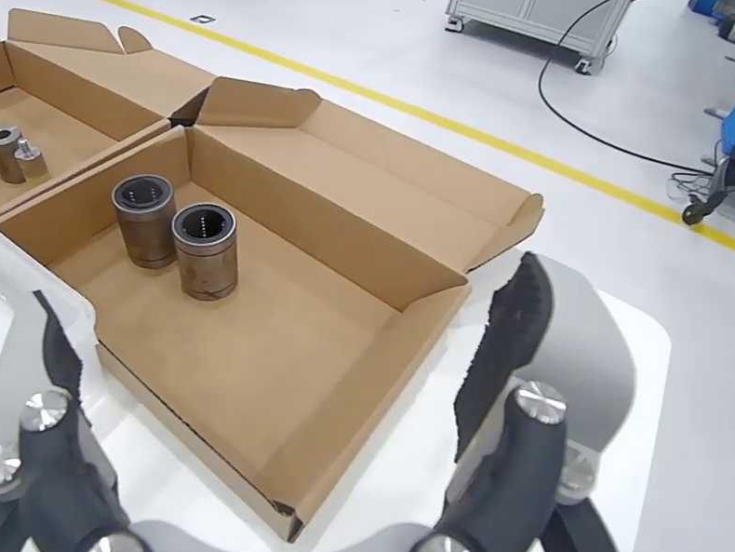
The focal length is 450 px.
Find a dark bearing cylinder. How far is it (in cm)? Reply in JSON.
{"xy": [143, 201], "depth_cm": 40.1}
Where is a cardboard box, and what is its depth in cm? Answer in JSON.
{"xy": [275, 379], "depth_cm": 35.3}
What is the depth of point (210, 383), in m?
0.346
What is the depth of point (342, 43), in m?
2.482
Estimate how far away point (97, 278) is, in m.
0.409
